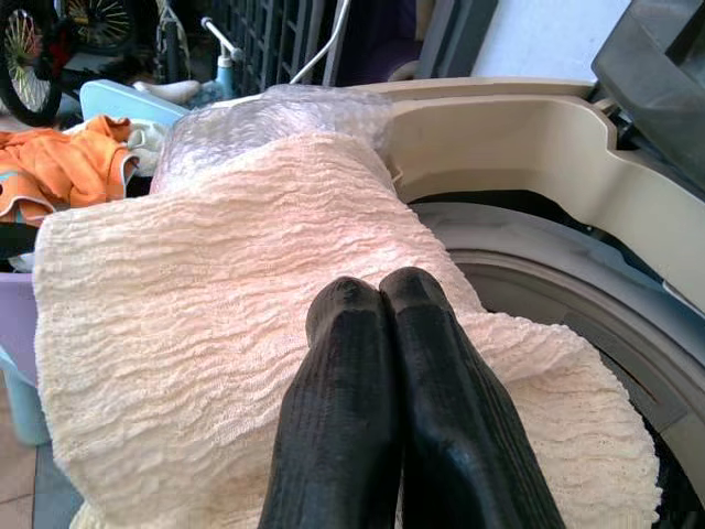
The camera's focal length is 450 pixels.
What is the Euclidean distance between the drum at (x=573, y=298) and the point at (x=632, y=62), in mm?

209 mm

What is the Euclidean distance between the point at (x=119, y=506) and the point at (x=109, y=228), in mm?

65 mm

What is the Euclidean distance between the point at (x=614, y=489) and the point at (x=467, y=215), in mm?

340 mm

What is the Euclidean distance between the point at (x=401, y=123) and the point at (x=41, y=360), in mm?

278 mm

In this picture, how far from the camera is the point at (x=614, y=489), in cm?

10.3 cm

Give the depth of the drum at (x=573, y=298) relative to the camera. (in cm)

43.2 cm

